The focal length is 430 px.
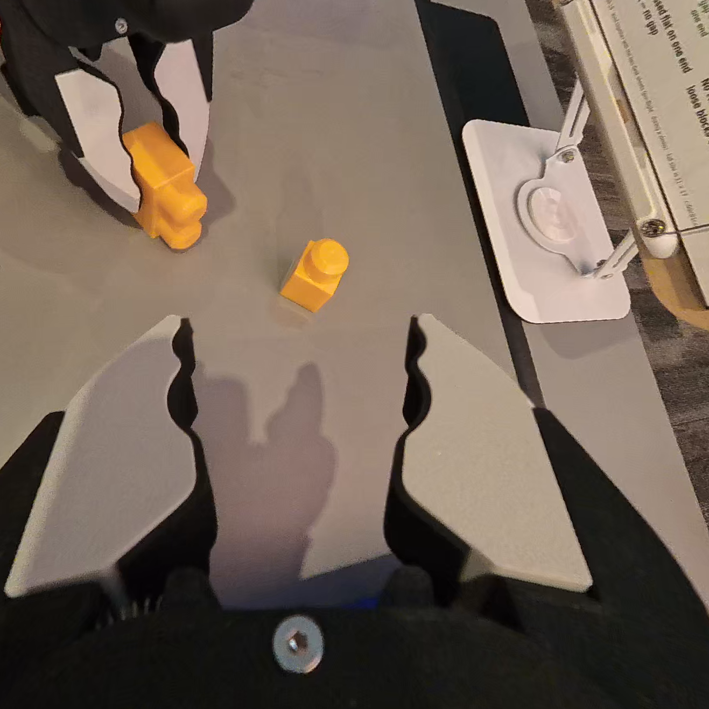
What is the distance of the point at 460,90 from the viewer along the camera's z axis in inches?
18.84

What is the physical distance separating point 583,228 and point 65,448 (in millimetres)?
529

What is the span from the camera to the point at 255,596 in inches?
10.54

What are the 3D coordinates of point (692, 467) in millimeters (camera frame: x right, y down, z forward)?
(1110, 371, 1621)

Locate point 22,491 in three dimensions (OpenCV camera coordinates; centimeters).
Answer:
(-5.6, 2.3, 6.7)

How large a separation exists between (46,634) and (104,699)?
14mm

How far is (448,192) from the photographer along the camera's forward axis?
43.0 centimetres

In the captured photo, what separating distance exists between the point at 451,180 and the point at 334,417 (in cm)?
27.0

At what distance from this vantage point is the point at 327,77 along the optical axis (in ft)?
1.320

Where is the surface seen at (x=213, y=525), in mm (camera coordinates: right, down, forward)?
(-26, 31, 77)

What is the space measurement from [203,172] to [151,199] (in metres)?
0.091

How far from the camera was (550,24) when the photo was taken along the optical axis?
206.3 centimetres

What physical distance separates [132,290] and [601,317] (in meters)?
0.440

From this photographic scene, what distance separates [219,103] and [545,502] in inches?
15.14

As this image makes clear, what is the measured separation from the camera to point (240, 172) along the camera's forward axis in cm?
33.7

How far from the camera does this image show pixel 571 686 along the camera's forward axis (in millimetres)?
51

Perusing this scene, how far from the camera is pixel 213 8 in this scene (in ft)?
0.422

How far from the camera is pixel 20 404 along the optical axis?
9.22 inches
